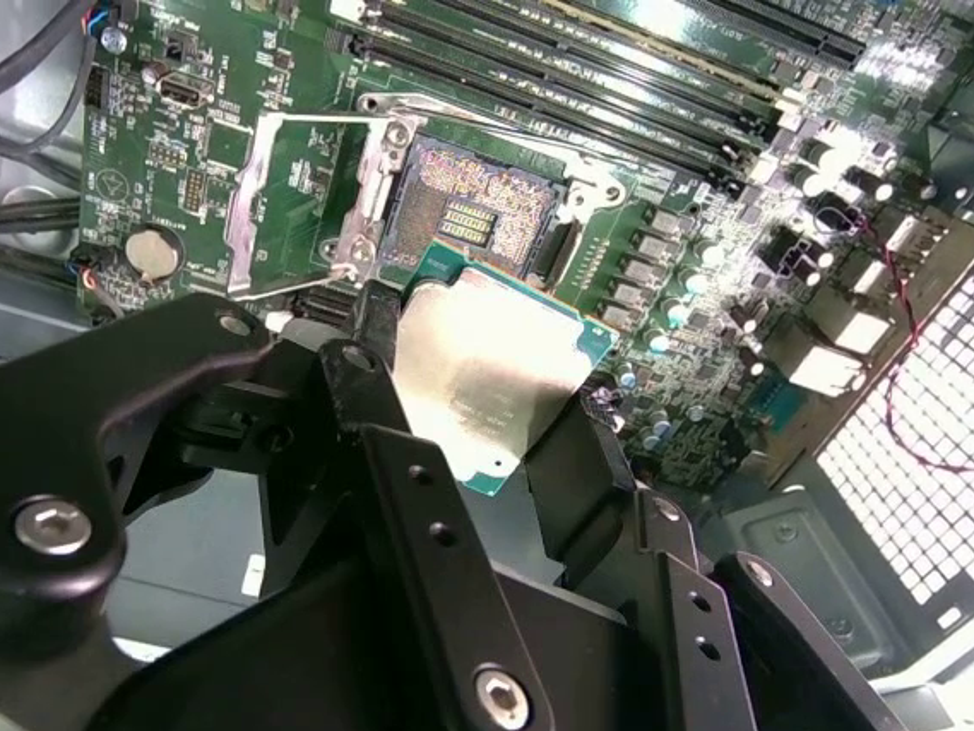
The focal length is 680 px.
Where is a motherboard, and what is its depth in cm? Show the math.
Pixel: (682, 170)
Edges: (81, 245), (932, 245)
Size in the image = 932 - 81 = 851 px
True size ≈ 32.1 cm
Distance from the camera = focal length × true size / size in the image = 680 × 32.1 / 851 = 25.6 cm
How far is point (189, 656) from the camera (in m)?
0.063
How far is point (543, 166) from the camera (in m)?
0.246
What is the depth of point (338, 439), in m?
0.095
